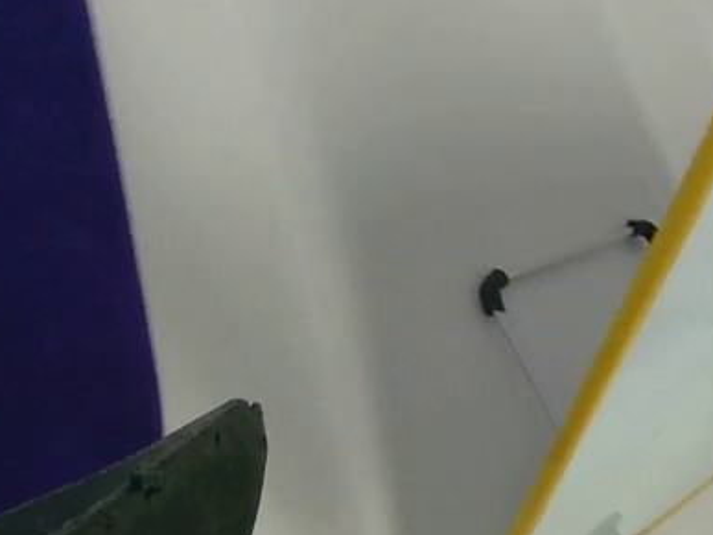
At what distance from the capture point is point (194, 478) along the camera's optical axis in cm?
11.8

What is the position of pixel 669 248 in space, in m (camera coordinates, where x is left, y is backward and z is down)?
(-0.073, -0.178, -0.005)

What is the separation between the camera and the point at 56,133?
1.008 ft

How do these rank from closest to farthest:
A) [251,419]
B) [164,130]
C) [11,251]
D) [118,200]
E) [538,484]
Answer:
[251,419], [538,484], [11,251], [118,200], [164,130]

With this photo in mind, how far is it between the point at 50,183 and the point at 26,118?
0.024 meters

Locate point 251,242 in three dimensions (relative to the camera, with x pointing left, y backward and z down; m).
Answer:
(0.042, -0.344, -0.010)

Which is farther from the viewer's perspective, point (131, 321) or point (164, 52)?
point (164, 52)

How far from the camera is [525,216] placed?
439mm

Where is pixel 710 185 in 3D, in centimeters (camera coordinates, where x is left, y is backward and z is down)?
(-7.9, -16.8, -1.9)

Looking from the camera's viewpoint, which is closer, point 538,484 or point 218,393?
point 538,484

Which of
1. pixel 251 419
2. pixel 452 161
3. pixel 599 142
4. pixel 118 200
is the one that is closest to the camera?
pixel 251 419

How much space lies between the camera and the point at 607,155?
0.500m

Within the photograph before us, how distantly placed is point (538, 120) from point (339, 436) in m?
0.242

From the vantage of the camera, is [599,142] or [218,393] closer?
[218,393]

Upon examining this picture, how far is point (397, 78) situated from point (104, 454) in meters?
0.241

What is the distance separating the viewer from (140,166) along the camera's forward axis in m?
0.331

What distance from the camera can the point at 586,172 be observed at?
48.2 cm

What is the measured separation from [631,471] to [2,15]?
0.278 m

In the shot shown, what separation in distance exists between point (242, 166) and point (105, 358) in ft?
0.351

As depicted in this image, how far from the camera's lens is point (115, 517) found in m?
0.097

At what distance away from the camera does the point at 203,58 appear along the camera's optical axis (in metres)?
0.365

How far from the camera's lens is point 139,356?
0.292 m

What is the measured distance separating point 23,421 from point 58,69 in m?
0.130
